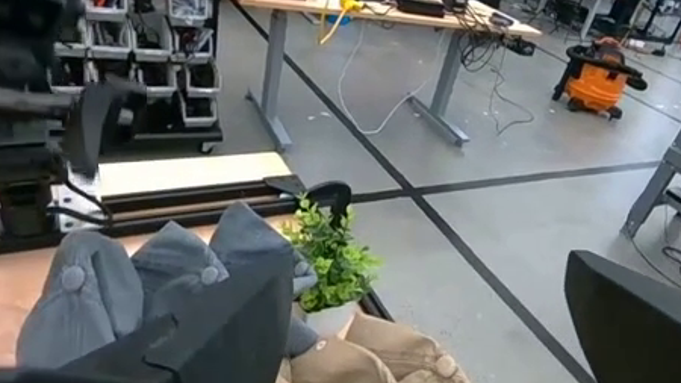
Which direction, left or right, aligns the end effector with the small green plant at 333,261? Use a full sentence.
Compared with the jaws, the small green plant at 333,261 is off to the left.

